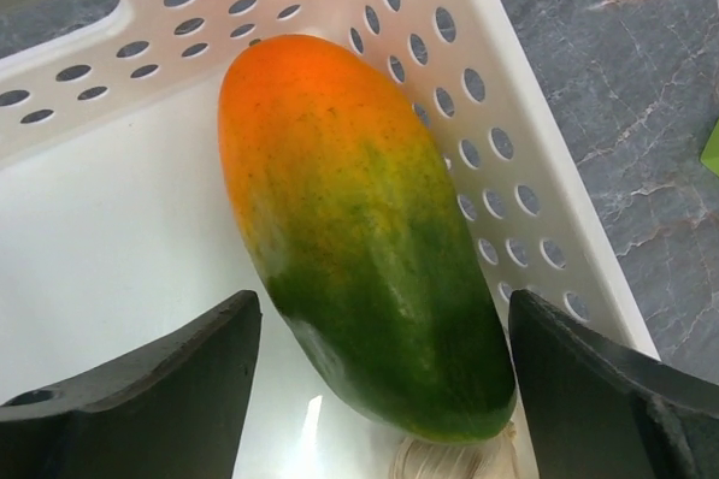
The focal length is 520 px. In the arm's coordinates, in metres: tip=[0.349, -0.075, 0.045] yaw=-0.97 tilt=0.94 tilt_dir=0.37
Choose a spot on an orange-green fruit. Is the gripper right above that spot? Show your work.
Orange-green fruit: at (352, 224)
Spot straight below the gripper: (384, 299)
Gap right in the image ≈ -0.015 m
Gap up in the image ≈ 0.020 m
Image right, in the arm's axes = (cos(yaw), sin(yaw)) = (cos(-0.97), sin(-0.97)) = (0.565, -0.825)
Image up, in the arm's axes = (-sin(yaw), cos(yaw)) = (0.825, 0.565)
Move = gap right × image right + gap up × image up = -0.015 × (0.565, -0.825) + 0.020 × (0.825, 0.565) = (0.008, 0.024) m
New position = tip + move = (0.349, -0.075) + (0.008, 0.024) = (0.357, -0.051) m
Length of the move = √(0.008² + 0.024²) = 0.025 m
Lined up (within 0.02 m)? 0.025 ≥ 0.02, so no
